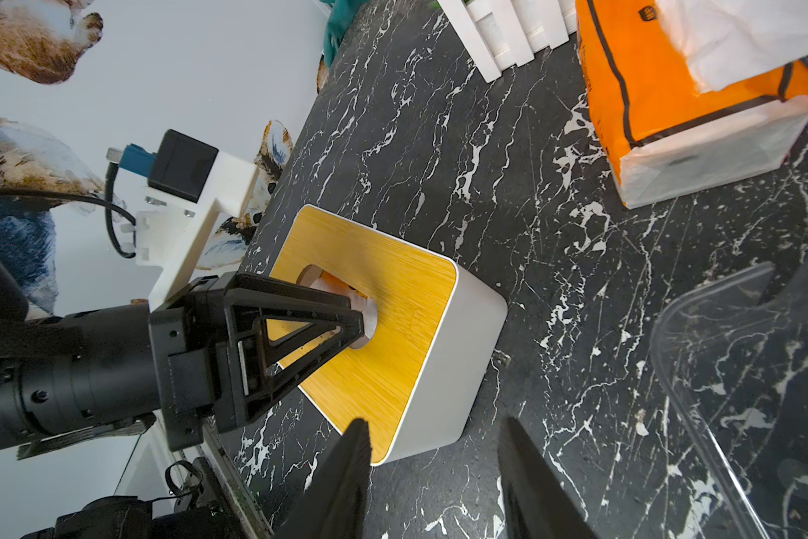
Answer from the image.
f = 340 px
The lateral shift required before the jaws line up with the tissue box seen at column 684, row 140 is 14.0 cm to the right.
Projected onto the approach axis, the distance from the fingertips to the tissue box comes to 13.3 cm.
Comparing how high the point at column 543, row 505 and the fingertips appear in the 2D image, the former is lower.
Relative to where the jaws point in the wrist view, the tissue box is 5.1 cm up.
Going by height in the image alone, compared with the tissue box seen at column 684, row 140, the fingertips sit lower.
